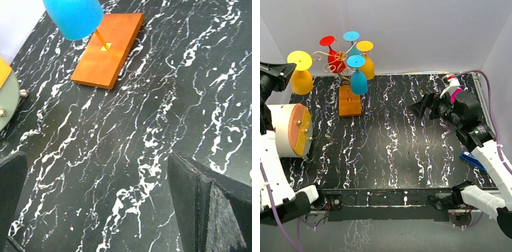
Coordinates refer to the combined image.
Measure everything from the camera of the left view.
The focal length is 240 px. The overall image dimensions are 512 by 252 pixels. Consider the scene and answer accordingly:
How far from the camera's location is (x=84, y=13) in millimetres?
366

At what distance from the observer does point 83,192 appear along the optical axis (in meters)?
0.483

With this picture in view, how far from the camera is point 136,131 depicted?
0.493 metres

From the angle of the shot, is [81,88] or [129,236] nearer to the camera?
[129,236]

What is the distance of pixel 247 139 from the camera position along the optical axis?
1.343 feet

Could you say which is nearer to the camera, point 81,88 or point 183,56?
point 183,56

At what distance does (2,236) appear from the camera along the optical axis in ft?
0.356

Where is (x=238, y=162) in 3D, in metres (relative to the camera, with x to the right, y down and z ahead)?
(0.183, 0.059, 0.400)

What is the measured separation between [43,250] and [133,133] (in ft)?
0.977

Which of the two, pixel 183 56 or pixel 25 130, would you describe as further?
pixel 25 130

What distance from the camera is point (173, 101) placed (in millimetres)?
490

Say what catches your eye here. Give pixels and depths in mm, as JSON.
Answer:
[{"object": "table", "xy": [97, 163], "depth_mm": 498}]

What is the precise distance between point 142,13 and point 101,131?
332 mm

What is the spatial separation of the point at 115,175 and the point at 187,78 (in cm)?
24.5

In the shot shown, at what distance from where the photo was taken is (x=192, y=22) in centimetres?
55.1

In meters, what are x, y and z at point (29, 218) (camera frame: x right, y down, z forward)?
(-0.211, 0.203, 0.506)

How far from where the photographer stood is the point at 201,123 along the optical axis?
45.0cm

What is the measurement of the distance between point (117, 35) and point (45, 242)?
0.499 metres
